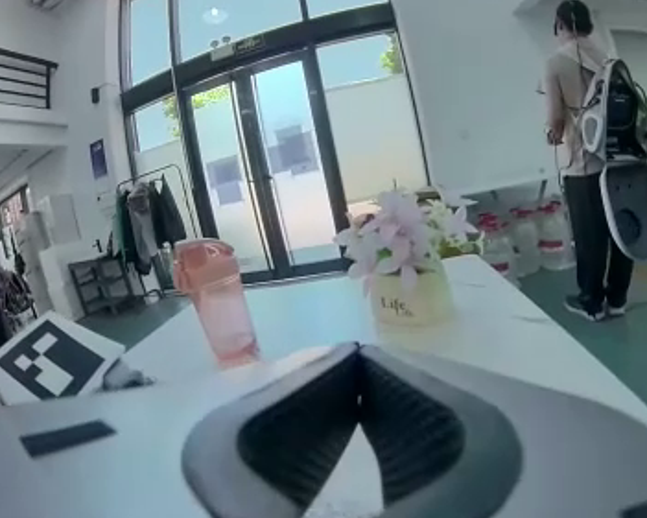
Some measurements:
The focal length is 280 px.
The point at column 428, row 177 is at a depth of 98 in.
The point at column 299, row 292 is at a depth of 25 in.
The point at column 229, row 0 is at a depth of 92 in.
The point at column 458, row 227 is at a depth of 14 in.
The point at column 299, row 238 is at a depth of 120 in.
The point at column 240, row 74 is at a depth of 103 in.
